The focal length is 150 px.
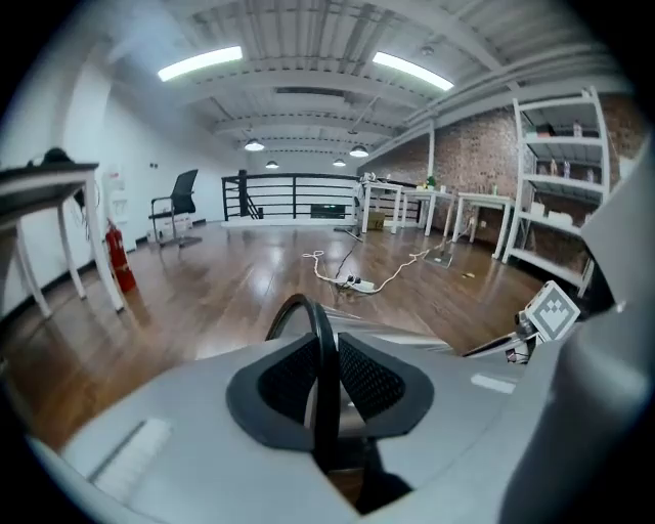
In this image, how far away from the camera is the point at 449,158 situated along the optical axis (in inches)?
88.97

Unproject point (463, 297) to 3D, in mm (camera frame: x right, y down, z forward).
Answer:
(768, 224, 678)

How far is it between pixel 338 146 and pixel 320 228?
503.7 cm

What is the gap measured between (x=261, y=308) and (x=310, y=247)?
0.94 metres

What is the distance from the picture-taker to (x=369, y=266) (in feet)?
3.53

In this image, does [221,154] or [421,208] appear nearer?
[421,208]

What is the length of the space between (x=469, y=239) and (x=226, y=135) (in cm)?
720.8

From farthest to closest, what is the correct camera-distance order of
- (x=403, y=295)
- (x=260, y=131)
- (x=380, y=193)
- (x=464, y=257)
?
(x=260, y=131)
(x=380, y=193)
(x=464, y=257)
(x=403, y=295)

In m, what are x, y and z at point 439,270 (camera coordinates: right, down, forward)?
(0.865, 0.102, 1.012)

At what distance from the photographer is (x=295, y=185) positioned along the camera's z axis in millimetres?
2765

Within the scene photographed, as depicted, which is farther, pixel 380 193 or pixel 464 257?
pixel 380 193

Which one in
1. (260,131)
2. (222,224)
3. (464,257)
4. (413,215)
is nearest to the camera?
(464,257)

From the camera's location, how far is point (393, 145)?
4067 millimetres

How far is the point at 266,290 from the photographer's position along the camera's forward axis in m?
0.76

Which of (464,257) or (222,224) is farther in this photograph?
(222,224)

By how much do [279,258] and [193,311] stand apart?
729 millimetres

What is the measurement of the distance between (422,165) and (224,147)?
5.92 meters

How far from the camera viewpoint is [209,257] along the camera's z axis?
117.4 centimetres

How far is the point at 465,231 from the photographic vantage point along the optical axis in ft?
7.08

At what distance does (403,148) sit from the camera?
11.922 feet

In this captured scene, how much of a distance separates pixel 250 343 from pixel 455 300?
970mm

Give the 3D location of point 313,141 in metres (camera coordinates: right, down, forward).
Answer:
(-0.478, -4.605, 5.268)

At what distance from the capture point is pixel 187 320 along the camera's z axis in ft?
1.60
